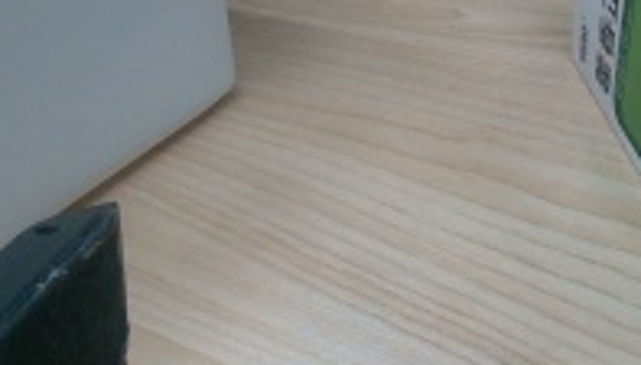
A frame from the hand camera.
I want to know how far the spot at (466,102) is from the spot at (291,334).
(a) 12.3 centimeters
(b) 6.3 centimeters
a
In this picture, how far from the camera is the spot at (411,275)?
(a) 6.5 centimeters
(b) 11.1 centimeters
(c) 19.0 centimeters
c
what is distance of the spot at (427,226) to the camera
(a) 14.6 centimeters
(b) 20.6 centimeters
b
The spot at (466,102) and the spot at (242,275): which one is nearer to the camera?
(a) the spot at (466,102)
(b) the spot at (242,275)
b
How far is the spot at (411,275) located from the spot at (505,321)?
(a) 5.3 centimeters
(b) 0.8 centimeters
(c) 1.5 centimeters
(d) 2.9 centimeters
d
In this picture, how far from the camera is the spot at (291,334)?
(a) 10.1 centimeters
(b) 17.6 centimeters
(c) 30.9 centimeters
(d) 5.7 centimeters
b
